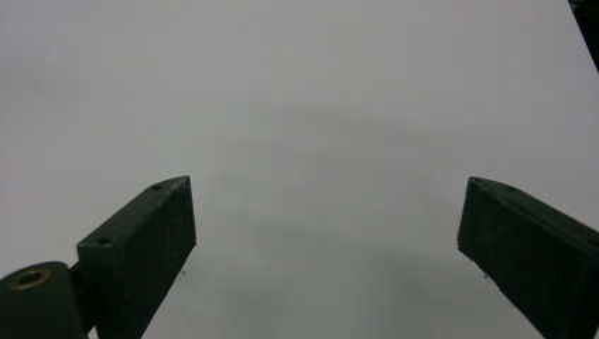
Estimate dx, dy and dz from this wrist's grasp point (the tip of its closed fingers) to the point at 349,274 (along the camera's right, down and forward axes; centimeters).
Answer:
(1.1, 3.4, 0.7)

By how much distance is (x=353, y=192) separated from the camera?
13.9 centimetres

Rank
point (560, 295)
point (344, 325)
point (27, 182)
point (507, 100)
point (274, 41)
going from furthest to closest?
1. point (274, 41)
2. point (507, 100)
3. point (27, 182)
4. point (344, 325)
5. point (560, 295)

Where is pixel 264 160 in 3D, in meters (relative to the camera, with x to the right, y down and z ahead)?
(-0.016, -0.004, 0.148)

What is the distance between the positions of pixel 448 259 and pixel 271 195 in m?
0.077

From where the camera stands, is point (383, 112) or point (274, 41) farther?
point (274, 41)

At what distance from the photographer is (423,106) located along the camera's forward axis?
169mm

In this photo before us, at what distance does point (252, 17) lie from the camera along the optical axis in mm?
215

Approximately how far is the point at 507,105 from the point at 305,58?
0.119 meters

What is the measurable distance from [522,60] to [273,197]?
18.1 centimetres

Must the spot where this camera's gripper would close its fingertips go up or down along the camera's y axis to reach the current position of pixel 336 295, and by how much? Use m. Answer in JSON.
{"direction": "down", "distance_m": 0.041}

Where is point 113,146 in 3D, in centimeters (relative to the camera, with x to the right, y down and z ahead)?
(-9.2, -1.1, 15.2)

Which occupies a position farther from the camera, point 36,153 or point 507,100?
point 507,100

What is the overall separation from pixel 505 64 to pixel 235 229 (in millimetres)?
190

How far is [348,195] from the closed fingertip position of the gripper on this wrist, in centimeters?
2.9

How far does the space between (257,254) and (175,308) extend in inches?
1.37

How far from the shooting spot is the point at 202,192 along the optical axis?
0.138 m

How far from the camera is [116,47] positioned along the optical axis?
195mm

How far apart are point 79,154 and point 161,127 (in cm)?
4.0

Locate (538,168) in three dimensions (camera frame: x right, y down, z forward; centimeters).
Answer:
(11.6, 0.0, 14.7)

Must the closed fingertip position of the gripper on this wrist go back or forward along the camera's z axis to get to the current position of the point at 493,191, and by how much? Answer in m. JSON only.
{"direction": "back", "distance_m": 0.033}

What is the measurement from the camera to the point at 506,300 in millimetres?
114

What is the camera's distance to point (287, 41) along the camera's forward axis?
199 millimetres

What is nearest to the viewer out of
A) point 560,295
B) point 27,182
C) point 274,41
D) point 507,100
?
point 560,295

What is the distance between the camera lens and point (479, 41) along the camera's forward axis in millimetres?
202

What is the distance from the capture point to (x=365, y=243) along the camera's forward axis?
126 mm

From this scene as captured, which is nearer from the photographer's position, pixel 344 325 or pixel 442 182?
pixel 344 325
